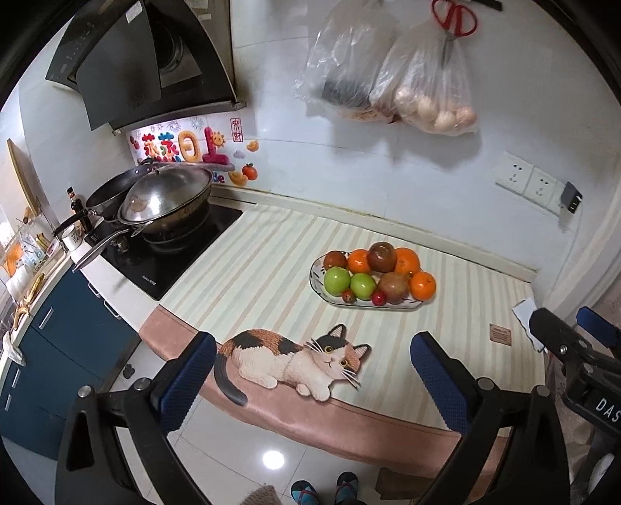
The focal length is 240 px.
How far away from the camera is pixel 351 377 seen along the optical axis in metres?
0.39

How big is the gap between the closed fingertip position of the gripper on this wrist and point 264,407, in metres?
0.32

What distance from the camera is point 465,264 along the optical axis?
580mm

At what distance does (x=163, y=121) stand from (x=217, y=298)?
0.61m

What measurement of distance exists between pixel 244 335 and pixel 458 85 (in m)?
0.65

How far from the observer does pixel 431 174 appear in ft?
1.63

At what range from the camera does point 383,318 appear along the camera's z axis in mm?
476

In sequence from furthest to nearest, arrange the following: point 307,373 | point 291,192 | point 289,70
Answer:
point 291,192
point 289,70
point 307,373

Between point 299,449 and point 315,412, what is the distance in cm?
77.8

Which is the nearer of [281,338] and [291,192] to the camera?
[281,338]

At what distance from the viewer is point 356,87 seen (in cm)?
34.4

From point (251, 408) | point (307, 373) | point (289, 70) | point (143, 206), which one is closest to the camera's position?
point (251, 408)

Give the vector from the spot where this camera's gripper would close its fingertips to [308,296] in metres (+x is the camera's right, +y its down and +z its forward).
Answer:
(-0.007, 0.038, 0.386)

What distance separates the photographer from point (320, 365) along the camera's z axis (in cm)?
40.8

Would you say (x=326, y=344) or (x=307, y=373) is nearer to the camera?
(x=307, y=373)

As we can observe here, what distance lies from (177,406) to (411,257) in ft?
1.66

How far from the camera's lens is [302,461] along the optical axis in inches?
31.54

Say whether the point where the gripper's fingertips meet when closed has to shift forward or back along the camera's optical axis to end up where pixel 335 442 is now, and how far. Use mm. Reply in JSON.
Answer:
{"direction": "forward", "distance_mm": 178}

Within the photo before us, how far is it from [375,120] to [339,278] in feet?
1.22

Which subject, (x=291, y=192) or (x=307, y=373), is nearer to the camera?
(x=307, y=373)

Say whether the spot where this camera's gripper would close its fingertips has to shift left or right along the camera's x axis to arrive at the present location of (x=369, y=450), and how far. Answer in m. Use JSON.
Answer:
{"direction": "right", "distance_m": 0.094}

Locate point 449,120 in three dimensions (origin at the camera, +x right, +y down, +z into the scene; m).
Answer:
(0.255, -0.265, 0.329)

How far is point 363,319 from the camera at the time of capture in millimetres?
475

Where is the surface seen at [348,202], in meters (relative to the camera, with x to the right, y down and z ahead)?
(0.104, -0.175, 0.657)

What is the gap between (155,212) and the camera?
496mm

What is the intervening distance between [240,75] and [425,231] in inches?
26.72

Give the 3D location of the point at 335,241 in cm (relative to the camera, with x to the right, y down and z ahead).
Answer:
(6.5, -6.1, 64.5)
